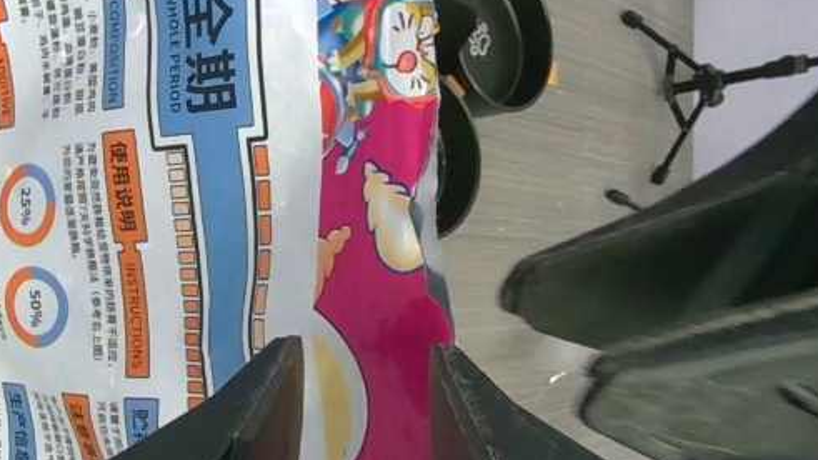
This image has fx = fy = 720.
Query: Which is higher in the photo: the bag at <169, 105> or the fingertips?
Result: the bag at <169, 105>
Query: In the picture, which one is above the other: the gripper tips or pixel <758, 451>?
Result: the gripper tips
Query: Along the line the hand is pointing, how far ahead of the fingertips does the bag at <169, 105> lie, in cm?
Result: 6 centimeters
